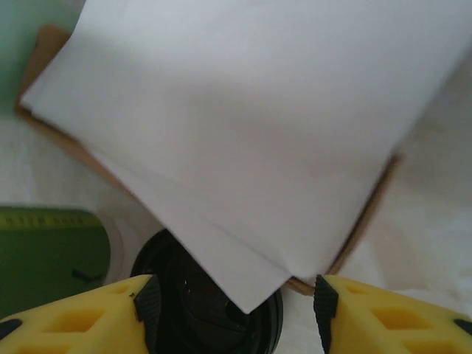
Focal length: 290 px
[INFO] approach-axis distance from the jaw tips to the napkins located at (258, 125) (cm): 6
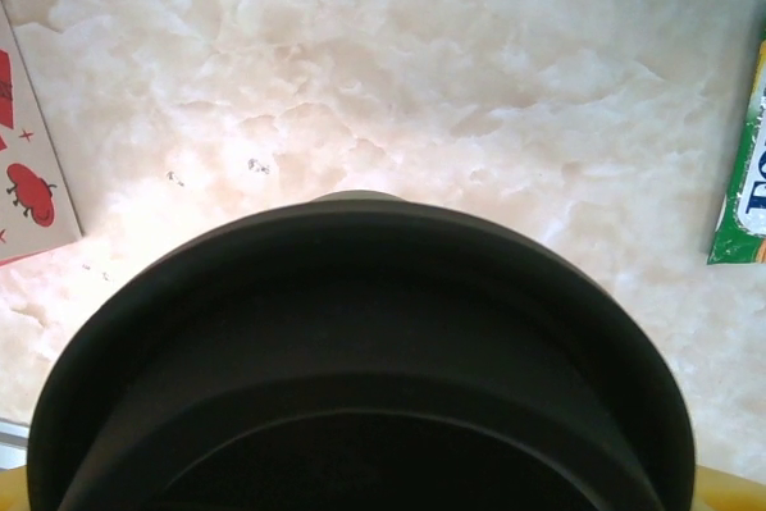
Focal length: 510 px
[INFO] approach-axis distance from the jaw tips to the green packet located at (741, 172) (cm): 21
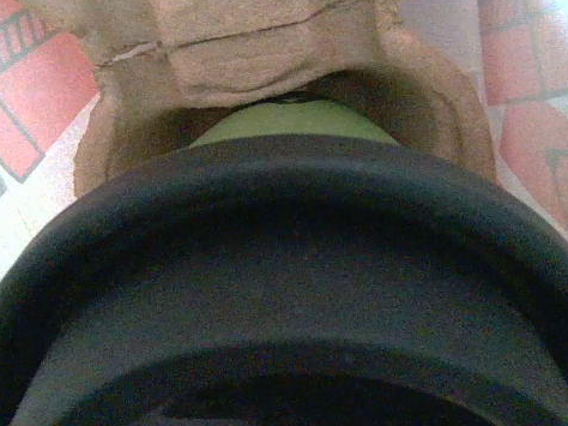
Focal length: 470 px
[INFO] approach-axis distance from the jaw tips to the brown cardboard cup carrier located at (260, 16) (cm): 3
